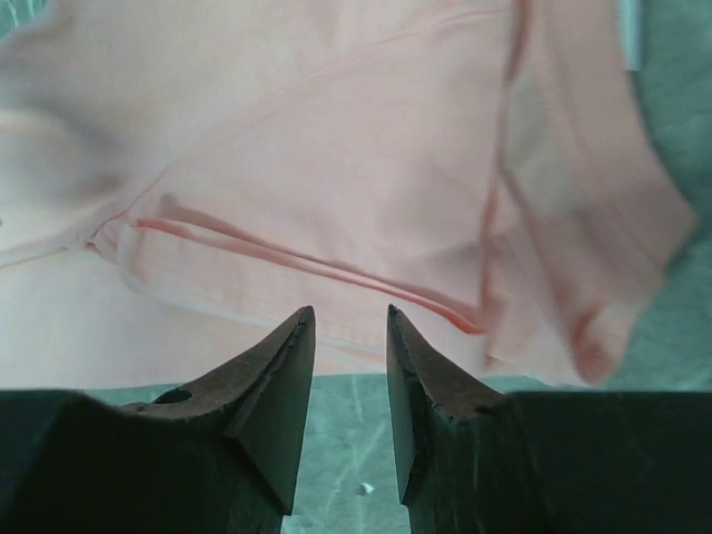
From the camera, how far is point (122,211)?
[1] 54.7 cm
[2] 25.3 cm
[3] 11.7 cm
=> [2]
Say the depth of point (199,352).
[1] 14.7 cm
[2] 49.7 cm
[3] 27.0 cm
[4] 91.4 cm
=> [3]
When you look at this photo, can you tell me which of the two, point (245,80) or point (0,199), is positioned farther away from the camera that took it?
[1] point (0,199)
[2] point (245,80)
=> [1]
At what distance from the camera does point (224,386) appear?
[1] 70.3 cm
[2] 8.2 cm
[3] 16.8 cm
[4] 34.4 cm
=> [2]
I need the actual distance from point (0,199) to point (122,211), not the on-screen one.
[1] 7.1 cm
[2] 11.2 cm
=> [2]
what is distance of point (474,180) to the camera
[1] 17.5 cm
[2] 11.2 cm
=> [1]
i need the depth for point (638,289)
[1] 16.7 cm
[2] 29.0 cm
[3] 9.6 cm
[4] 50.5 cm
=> [1]
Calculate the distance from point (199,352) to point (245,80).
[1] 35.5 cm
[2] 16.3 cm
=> [2]
